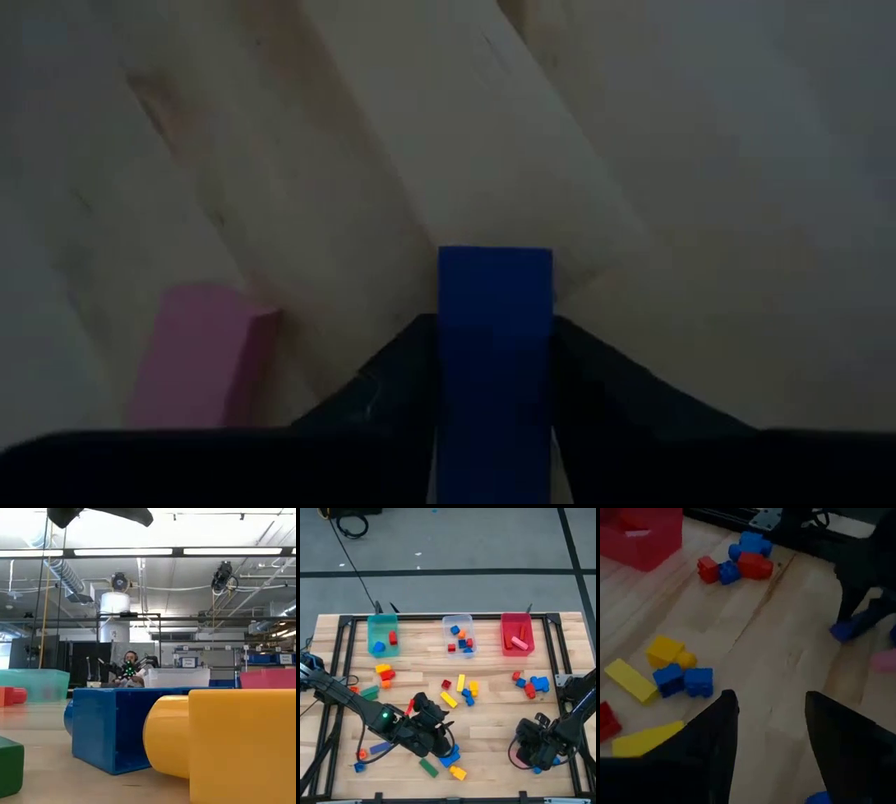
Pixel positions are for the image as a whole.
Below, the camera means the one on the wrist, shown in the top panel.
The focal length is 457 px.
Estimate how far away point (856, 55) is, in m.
0.10
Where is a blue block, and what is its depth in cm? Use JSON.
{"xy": [493, 348], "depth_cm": 9.5}
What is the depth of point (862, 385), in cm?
9.7
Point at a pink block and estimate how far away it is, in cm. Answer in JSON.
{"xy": [195, 354], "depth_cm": 10.0}
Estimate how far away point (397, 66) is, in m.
0.10
